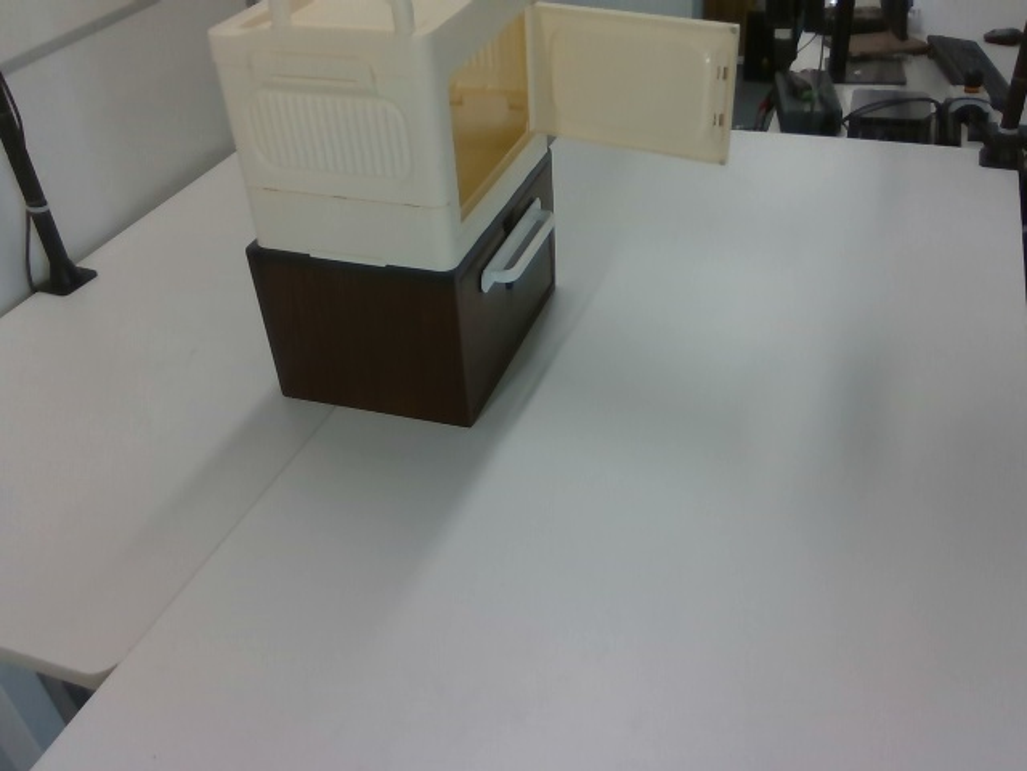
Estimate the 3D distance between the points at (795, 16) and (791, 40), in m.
0.027
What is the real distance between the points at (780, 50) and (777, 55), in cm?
0.6
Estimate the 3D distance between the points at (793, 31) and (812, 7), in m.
0.094
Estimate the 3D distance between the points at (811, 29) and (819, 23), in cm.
1.2
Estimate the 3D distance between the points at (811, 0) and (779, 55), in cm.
10.3
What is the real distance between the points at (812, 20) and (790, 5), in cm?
12.5
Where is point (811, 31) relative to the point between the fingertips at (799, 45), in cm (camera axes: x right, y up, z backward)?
2.1, 2.6, -2.8
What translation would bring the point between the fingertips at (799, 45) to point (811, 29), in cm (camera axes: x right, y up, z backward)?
2.1, 2.8, -2.7
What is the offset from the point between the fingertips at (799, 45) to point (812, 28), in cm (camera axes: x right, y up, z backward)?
2.2, 2.9, -2.5
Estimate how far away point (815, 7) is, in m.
1.093
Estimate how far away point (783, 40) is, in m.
1.032
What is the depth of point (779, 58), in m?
1.047
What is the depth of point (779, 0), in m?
0.994
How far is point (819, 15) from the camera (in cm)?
109.6
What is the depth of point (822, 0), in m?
1.085
